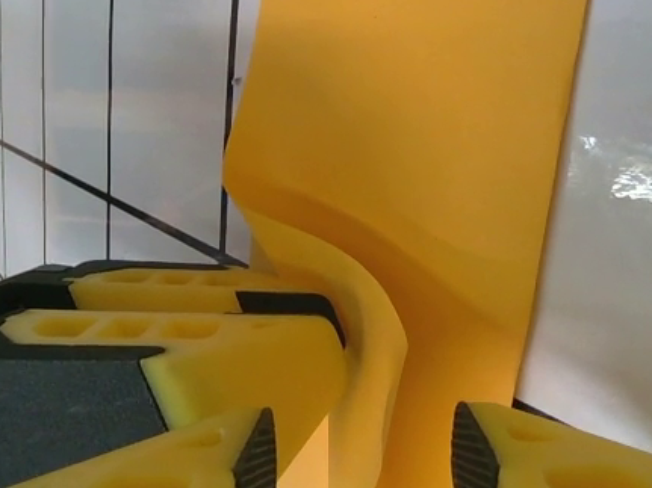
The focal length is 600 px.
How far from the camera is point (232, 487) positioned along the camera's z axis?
7.5cm

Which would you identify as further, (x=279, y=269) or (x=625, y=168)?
(x=279, y=269)

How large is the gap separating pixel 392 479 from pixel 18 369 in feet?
0.280

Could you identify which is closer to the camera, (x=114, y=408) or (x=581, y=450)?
(x=581, y=450)

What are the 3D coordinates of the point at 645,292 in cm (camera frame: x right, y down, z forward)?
(5.0, 0.8, 9.2)

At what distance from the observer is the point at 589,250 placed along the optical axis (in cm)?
9.9

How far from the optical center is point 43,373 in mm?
99

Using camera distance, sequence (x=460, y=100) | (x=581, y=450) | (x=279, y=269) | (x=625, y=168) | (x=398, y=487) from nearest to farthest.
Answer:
(x=581, y=450) < (x=625, y=168) < (x=460, y=100) < (x=398, y=487) < (x=279, y=269)

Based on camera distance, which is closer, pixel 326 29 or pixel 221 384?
pixel 221 384

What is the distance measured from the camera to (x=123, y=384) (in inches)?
3.86

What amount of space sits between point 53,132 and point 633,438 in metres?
0.313

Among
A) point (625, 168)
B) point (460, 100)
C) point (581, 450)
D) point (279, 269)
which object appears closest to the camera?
point (581, 450)

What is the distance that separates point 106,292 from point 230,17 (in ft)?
0.296

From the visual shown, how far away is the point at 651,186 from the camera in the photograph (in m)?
0.090

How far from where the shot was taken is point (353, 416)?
0.466 ft

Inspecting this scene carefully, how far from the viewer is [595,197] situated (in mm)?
97

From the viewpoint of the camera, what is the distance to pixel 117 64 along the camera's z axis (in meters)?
0.247

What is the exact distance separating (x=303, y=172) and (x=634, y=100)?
86 millimetres

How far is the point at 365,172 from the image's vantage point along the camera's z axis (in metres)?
0.139

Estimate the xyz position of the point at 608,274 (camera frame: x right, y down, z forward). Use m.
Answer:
(0.047, 0.005, 0.096)

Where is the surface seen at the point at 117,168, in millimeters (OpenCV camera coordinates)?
(-89, -32, 257)

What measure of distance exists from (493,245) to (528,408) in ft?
0.102

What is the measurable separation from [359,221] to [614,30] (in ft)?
0.228
